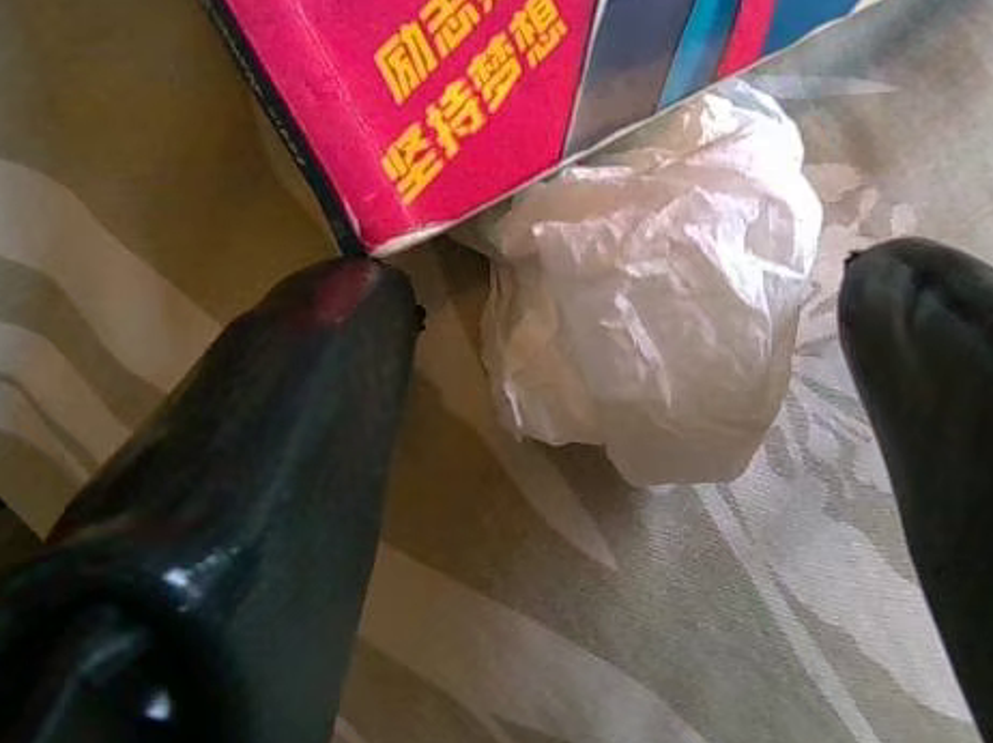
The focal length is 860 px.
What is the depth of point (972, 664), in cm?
7.6
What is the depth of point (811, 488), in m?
0.12
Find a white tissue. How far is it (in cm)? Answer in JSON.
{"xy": [650, 271], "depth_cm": 9.4}
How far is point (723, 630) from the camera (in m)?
0.12
